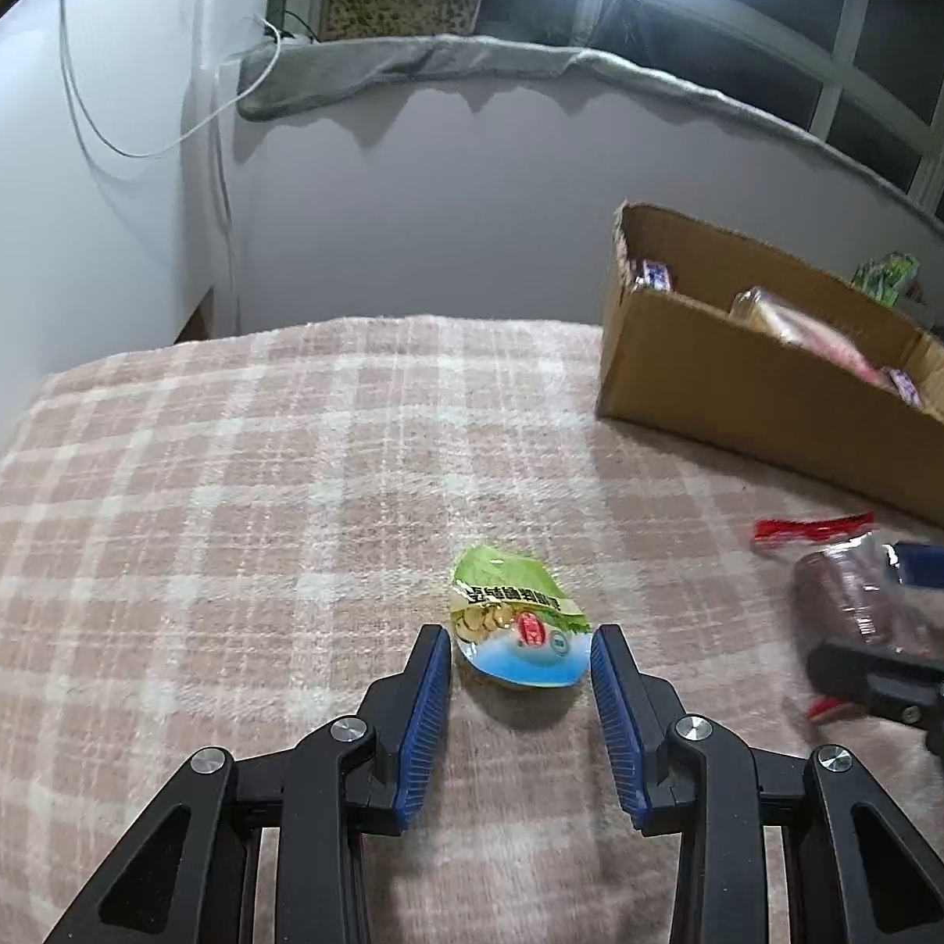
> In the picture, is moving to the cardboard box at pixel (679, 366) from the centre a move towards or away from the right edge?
towards
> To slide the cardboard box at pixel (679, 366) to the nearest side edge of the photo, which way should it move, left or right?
right
